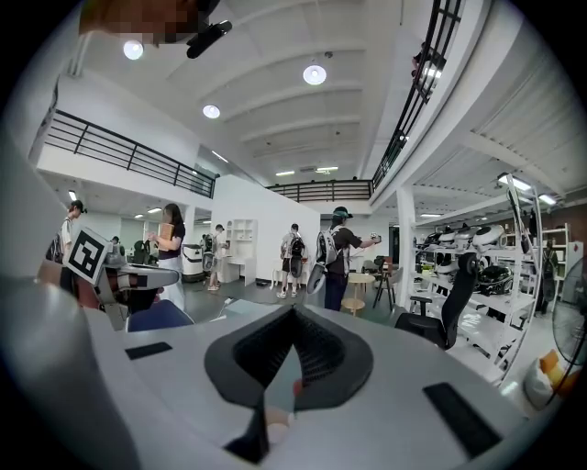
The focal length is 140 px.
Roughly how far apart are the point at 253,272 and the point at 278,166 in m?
6.790

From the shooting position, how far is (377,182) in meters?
4.336

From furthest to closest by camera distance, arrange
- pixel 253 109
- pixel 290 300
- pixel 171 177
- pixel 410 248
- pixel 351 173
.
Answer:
pixel 351 173, pixel 253 109, pixel 171 177, pixel 290 300, pixel 410 248

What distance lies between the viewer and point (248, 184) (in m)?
4.244

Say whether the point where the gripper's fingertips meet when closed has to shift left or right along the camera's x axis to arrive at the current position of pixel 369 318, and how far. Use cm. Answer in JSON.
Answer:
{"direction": "right", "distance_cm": 120.2}

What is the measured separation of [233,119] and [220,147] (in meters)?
1.314

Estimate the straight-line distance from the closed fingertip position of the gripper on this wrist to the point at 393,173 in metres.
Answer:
3.280

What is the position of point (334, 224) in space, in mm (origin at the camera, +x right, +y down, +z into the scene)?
(556, -161, 1907)

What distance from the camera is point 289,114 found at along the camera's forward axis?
14.704 ft

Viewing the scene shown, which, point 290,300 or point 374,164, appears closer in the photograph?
point 290,300

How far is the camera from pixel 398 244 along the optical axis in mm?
6538

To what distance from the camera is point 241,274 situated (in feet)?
13.841

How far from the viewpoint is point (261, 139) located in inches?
229.03

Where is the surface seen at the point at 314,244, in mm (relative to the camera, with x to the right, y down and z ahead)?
(513, 235, 3657)

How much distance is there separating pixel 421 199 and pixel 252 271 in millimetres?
5551

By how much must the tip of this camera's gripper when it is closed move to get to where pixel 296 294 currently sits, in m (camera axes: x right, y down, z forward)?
(0.050, 1.328, 3.025)

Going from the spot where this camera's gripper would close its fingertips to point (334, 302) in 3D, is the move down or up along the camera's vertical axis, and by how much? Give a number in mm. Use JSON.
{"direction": "down", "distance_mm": 834}

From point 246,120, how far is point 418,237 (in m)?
7.071

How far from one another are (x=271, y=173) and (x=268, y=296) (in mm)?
8072

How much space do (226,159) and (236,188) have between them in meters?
2.472

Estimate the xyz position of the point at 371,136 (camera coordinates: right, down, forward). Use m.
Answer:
(2.798, -3.618, 4.015)

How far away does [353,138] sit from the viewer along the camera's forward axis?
5395 mm

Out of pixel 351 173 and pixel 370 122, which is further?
pixel 351 173

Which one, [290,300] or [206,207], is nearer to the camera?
[290,300]

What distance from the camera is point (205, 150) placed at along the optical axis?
5182 millimetres

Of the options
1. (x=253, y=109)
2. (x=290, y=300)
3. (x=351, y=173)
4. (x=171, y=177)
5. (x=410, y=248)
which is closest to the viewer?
(x=410, y=248)

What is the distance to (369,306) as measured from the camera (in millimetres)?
2341
